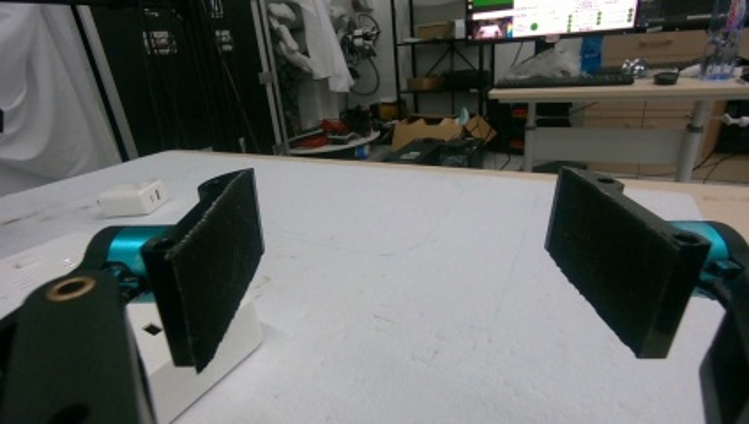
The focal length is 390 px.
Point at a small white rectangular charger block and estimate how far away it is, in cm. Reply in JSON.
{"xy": [131, 198], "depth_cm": 41.4}
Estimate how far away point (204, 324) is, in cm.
7.6
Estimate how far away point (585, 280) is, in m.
0.095
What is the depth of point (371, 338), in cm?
20.9
